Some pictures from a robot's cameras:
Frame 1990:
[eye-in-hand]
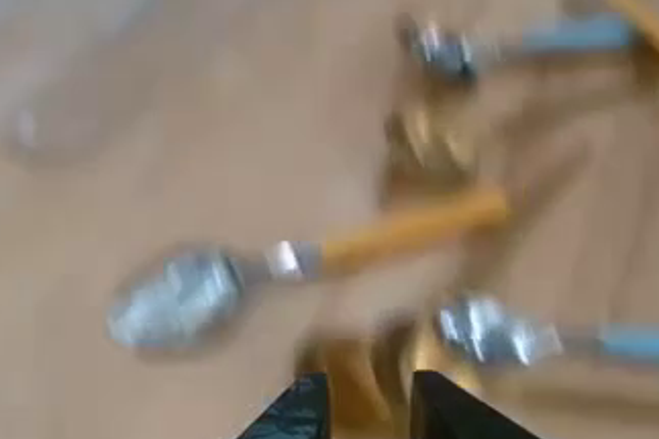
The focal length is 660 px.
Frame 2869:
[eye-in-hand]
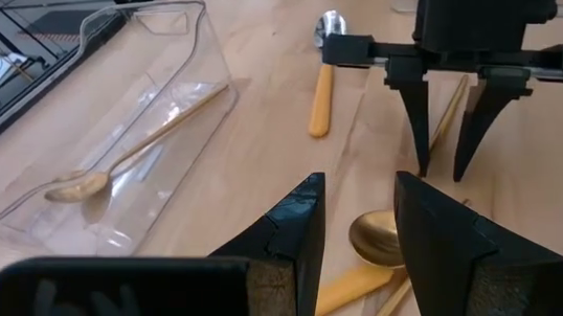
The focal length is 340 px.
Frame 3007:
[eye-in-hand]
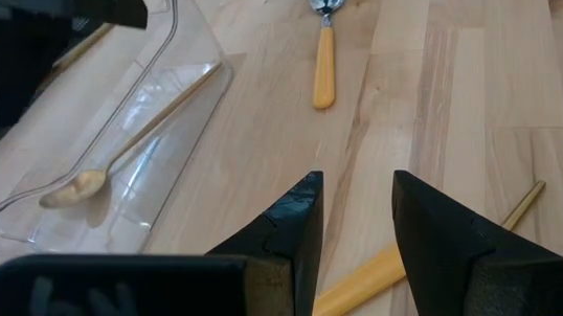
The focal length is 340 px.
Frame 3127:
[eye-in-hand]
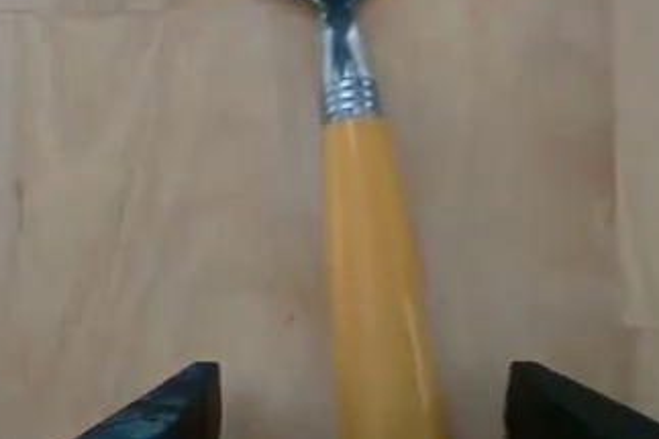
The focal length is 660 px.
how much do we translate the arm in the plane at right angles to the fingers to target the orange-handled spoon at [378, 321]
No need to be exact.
2 millimetres to the right, 16 millimetres up

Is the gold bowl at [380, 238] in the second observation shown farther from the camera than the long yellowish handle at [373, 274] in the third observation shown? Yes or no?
yes

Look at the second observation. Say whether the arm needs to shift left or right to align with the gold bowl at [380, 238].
right

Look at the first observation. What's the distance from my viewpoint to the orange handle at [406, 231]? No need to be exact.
304 millimetres

